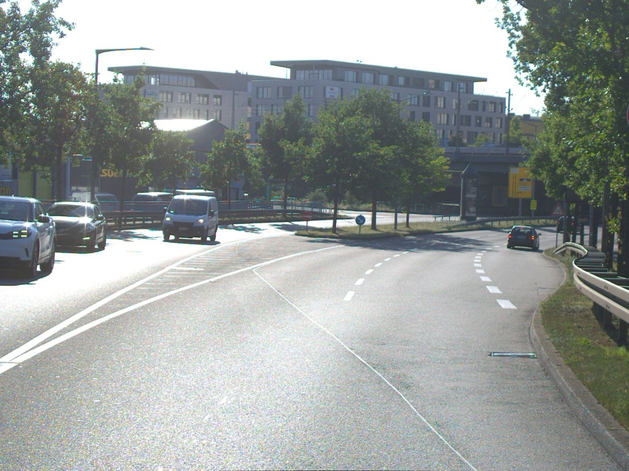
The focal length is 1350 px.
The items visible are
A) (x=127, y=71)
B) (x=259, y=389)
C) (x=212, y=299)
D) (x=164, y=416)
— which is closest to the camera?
(x=164, y=416)

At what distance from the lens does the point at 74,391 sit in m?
11.0

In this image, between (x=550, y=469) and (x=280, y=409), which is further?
(x=280, y=409)

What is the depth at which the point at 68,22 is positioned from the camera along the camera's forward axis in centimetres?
4651

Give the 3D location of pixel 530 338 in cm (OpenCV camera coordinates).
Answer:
(290, 137, 1808)

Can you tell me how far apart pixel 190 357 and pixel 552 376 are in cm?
369

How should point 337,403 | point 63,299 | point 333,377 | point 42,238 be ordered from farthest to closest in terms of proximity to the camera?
point 42,238, point 63,299, point 333,377, point 337,403

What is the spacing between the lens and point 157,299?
22269 mm

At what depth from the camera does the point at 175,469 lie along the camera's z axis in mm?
8075

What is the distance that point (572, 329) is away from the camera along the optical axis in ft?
57.7

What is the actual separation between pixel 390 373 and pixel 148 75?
2314 inches

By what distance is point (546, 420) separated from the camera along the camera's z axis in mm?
10473

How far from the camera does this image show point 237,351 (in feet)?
48.4

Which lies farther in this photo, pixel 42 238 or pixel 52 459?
pixel 42 238

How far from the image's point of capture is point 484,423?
10202 mm

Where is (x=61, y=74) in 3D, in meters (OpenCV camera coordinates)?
(-8.65, -5.46, 45.98)

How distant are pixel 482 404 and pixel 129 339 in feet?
17.6

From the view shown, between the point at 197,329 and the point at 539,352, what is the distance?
170 inches

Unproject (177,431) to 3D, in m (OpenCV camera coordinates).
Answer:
(-0.95, 1.36, 9.37)

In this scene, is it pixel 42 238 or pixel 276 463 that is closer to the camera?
pixel 276 463

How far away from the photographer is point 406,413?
10.6 metres

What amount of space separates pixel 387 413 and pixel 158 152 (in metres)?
61.5

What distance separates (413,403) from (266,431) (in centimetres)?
211
